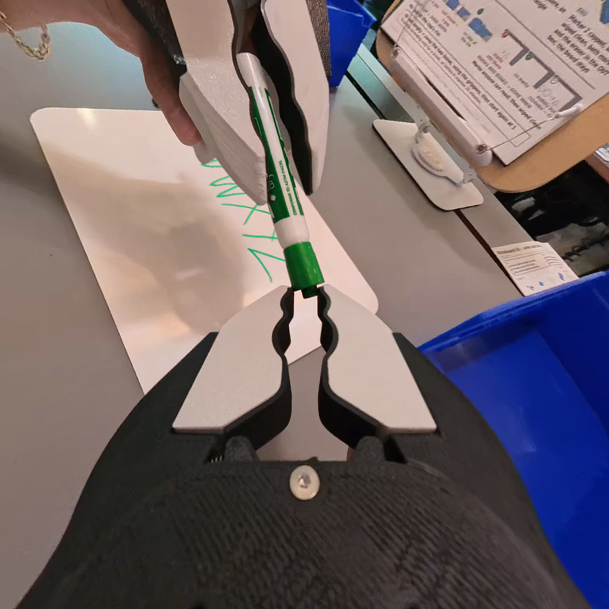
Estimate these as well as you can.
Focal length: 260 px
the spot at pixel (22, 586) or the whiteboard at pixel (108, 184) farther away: whiteboard at pixel (108, 184)
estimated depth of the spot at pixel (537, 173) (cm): 30.5
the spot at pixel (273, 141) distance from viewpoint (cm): 12.2
